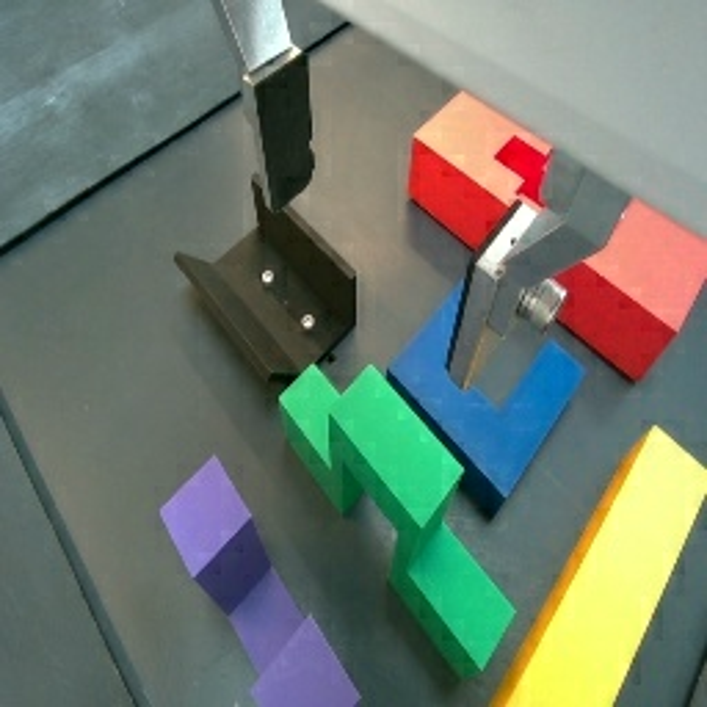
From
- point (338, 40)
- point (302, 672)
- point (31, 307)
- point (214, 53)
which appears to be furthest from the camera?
point (338, 40)

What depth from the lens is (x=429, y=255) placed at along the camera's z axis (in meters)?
0.387

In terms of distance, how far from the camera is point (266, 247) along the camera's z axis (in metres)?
0.384

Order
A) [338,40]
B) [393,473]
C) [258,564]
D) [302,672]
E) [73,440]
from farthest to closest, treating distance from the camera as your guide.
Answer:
[338,40], [73,440], [258,564], [393,473], [302,672]

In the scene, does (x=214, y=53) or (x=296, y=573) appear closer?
(x=296, y=573)

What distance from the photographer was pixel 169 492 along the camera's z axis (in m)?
0.296

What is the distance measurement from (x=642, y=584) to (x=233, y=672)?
23.4 centimetres

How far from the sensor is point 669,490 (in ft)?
0.840

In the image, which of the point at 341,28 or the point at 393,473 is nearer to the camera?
the point at 393,473

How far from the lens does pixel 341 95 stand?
49.2cm

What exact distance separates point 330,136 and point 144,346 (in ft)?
0.822

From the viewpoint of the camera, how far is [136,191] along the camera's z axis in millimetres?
425

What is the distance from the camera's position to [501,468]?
27.0cm

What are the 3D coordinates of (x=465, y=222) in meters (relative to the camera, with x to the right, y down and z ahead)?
(0.105, -0.086, 0.379)

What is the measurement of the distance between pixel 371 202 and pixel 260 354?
0.178 m

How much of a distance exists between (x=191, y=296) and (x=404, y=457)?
0.243 m

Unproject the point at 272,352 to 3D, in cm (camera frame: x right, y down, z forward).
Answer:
(-5.4, -0.1, 32.0)

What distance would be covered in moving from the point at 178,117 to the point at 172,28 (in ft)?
0.228

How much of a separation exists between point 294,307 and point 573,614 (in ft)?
0.809

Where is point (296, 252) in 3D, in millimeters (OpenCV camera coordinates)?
(-40, -62, 356)

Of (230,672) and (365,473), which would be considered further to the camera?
(230,672)

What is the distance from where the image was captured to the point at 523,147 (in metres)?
0.377

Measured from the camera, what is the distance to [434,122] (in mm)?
381
